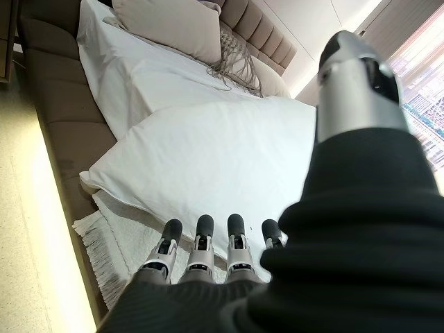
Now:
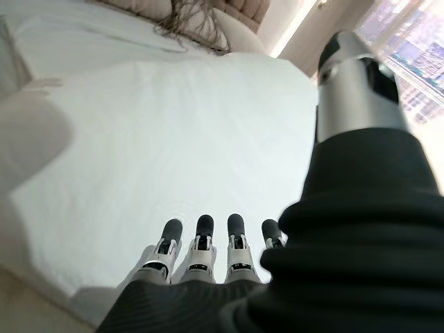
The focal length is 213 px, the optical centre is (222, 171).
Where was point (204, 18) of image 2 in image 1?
[244, 64]
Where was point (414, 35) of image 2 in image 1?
[425, 89]
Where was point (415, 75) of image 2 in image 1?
[425, 126]
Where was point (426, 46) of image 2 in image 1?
[436, 100]
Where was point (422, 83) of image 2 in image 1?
[432, 133]
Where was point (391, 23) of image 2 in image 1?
[404, 77]
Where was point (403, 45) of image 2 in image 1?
[415, 97]
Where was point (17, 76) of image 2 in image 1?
[131, 101]
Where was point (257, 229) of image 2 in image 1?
hidden
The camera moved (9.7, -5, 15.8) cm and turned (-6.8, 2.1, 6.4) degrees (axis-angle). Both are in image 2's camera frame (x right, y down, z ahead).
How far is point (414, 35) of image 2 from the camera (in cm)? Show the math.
Same point in image 1: (425, 89)
Lens distortion: small
Corrected for the turn = (425, 89) rotated by (6.8, -2.1, -6.4) degrees = (410, 39)
Parallax in x = 410 − 414 = -4 px, too small to triangulate
Estimated depth ≈ 171.4 cm
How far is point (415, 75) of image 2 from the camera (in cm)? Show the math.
Same point in image 1: (425, 126)
Lens distortion: small
Corrected for the turn = (425, 126) rotated by (6.8, -2.1, -6.4) degrees = (410, 78)
Parallax in x = 410 − 415 = -5 px, too small to triangulate
Estimated depth ≈ 176.4 cm
